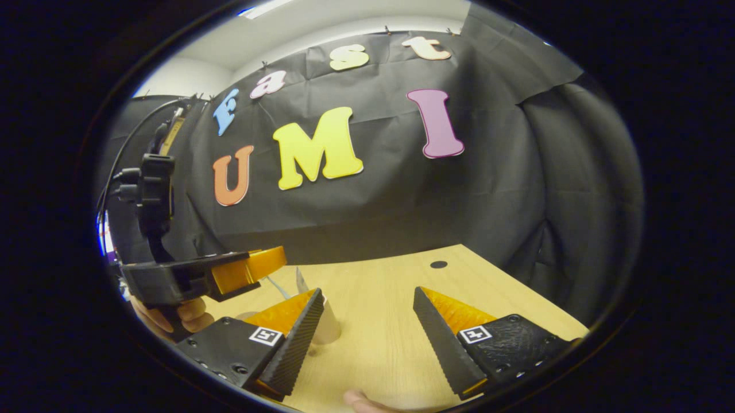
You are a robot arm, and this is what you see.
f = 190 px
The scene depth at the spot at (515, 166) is 50 cm.
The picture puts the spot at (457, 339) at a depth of 6 cm.
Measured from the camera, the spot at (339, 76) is 62 cm away.
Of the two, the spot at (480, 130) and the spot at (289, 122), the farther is the spot at (289, 122).
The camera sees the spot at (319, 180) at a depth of 65 cm.
